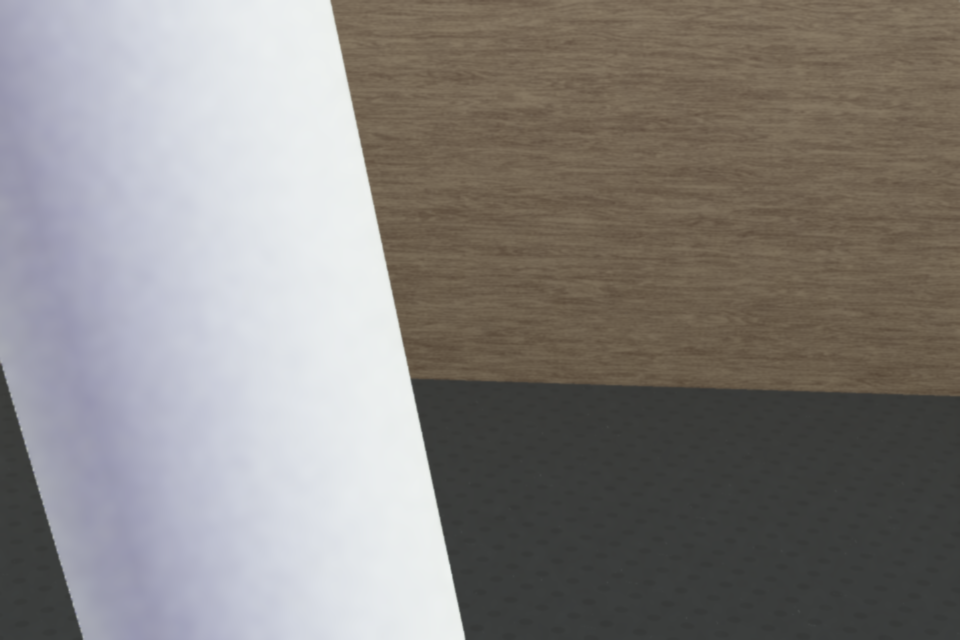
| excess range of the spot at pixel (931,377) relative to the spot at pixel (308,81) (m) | 3.15 |
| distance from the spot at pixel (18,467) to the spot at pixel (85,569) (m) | 2.82 |
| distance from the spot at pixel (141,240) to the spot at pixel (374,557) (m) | 0.08 |
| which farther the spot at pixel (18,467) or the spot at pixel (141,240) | spot at pixel (18,467) |
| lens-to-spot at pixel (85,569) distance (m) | 0.33 |
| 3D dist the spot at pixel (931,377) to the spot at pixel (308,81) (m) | 3.30 |
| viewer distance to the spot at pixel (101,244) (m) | 0.30 |
